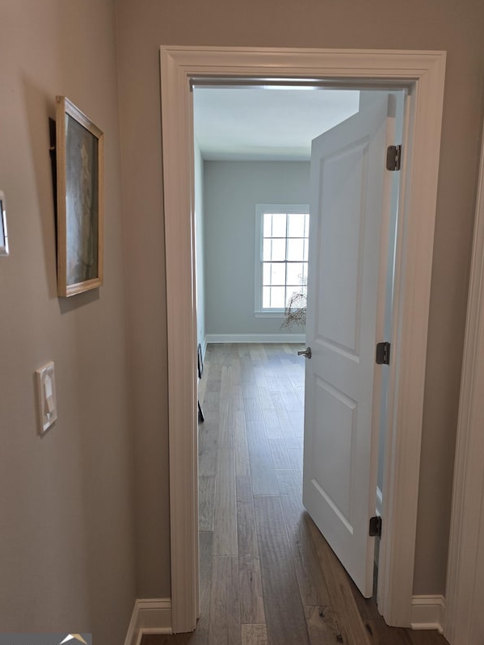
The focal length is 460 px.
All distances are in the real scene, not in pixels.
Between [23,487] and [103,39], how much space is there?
1.28 m

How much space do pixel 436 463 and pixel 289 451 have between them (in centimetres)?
177

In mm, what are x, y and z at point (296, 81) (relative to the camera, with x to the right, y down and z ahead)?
(189, -831, 1592)

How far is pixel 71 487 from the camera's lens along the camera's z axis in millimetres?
1097

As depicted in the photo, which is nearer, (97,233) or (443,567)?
(97,233)

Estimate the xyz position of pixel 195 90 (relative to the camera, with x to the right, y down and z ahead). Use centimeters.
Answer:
(-34, -172, 342)

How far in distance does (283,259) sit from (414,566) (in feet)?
18.8

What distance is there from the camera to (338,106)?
13.4 ft

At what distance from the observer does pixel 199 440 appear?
3.65 m

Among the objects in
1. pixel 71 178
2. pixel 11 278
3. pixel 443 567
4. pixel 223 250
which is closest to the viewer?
pixel 11 278

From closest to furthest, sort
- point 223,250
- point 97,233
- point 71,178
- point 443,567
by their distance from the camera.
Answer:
point 71,178 < point 97,233 < point 443,567 < point 223,250

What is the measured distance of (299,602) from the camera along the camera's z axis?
200cm

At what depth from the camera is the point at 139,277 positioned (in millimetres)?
1673

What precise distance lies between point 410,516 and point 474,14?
71.9 inches

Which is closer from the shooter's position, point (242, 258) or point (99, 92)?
point (99, 92)

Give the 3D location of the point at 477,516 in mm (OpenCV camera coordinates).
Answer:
(872, 719, 1707)

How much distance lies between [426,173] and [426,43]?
0.43m

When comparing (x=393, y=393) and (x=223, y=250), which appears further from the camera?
(x=223, y=250)

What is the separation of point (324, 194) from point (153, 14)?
1.13 metres

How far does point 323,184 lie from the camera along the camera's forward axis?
2.33 m

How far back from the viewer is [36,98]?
0.89 meters

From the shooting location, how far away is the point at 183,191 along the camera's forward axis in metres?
1.61

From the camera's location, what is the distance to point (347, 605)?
1985 mm
